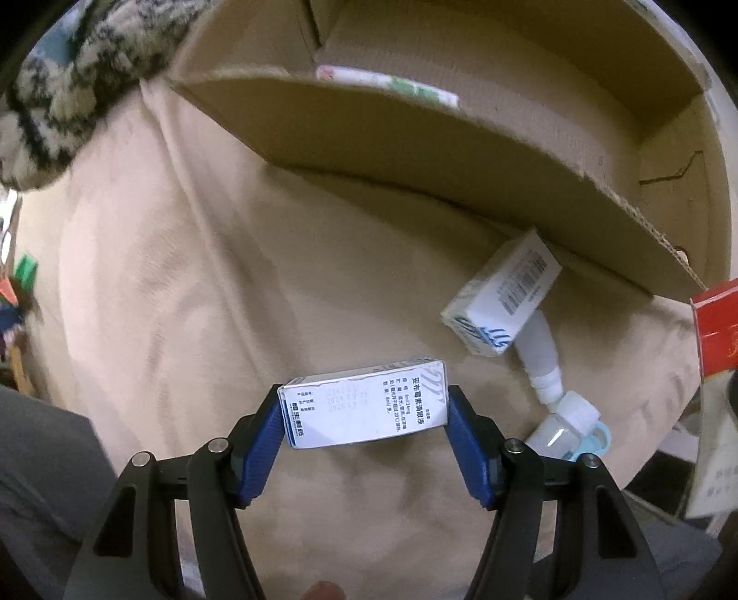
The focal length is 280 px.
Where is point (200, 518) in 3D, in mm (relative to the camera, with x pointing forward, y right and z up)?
(40, -37, -44)

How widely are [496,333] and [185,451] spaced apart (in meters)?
0.170

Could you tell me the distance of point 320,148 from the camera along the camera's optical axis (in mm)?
101

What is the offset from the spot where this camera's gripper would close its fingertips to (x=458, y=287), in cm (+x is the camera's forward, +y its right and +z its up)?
(0.1, 4.2, 4.7)

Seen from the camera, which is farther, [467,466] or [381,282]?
[381,282]

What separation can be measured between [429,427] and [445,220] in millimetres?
96

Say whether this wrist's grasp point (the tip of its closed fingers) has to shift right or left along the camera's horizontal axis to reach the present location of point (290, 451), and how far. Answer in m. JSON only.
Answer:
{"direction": "left", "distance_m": 0.040}

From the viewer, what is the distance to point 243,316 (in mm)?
123

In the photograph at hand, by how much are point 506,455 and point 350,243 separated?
10.7 cm

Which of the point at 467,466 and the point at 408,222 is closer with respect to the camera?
the point at 467,466

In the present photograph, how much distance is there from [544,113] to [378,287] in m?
0.177

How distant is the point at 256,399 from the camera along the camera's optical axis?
122 mm

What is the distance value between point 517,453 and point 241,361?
119 millimetres

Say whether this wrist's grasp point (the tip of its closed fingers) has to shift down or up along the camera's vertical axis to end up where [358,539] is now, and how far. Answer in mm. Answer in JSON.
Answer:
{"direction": "down", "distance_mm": 92}

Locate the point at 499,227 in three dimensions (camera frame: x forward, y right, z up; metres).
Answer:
(0.135, 0.068, 0.045)

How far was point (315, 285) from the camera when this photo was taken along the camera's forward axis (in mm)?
126

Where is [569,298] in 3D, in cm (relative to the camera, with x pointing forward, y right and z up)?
(13.7, 11.6, 0.8)

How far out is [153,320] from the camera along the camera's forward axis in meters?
0.118

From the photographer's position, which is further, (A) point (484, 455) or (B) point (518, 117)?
(B) point (518, 117)

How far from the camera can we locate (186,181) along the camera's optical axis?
0.122 metres

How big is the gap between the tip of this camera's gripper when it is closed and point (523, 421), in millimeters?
87

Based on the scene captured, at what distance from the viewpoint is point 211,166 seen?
124 millimetres

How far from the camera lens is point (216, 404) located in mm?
120

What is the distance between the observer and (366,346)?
0.126 m

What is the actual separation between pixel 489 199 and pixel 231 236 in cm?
12.2
